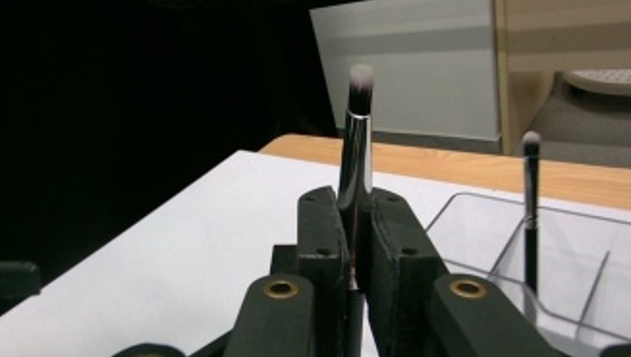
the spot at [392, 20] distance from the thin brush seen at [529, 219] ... 140 centimeters
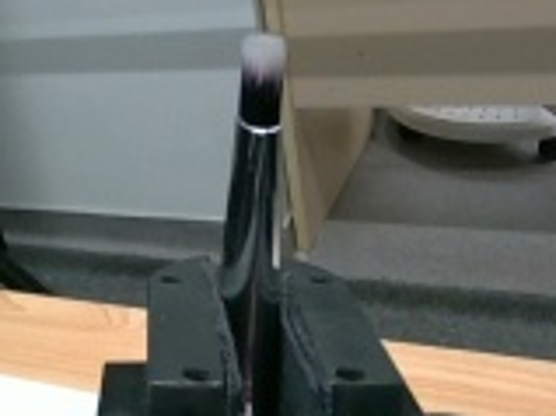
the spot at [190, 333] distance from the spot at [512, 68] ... 130 centimeters
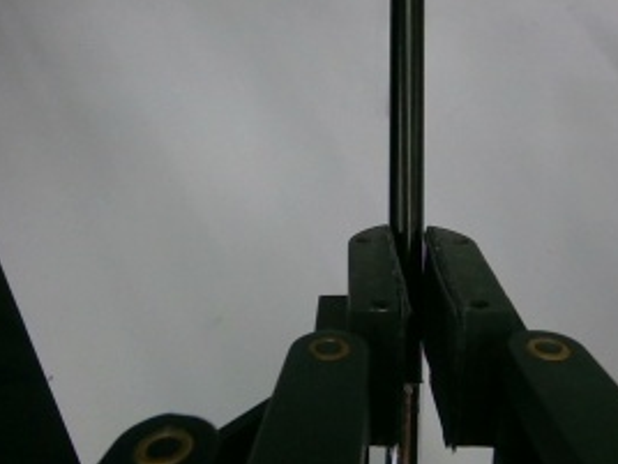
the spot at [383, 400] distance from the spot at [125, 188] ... 19 centimeters
